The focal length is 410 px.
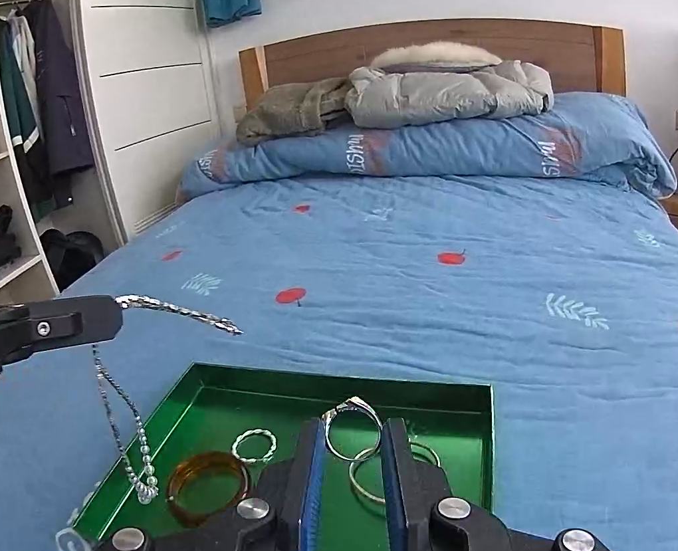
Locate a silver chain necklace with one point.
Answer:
(124, 435)

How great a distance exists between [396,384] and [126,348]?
0.39m

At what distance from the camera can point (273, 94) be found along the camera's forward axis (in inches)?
50.63

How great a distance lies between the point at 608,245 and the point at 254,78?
1560 millimetres

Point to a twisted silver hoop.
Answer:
(255,444)

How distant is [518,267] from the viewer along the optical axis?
0.58 meters

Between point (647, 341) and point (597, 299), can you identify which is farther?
point (597, 299)

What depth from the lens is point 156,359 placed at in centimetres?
48.0

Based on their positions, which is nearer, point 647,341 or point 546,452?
point 546,452

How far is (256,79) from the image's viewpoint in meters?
1.64

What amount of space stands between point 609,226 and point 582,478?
2.088ft

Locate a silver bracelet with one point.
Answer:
(367, 484)

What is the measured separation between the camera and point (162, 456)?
330 mm

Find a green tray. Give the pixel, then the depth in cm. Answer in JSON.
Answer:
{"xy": [463, 401], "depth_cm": 33.0}

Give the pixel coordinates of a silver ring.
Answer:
(353, 418)

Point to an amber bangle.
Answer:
(207, 488)

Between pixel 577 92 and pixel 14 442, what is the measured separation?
1.66 m

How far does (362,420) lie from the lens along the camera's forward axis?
34.6 centimetres

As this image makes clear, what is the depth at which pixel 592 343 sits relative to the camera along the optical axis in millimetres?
399

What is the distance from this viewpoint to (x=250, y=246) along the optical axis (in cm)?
78.3

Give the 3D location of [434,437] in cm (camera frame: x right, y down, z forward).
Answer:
(7.9, 13.4, 31.5)

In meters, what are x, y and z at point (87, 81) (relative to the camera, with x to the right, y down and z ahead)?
(-0.894, -0.721, 1.146)

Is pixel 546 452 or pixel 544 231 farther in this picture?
pixel 544 231
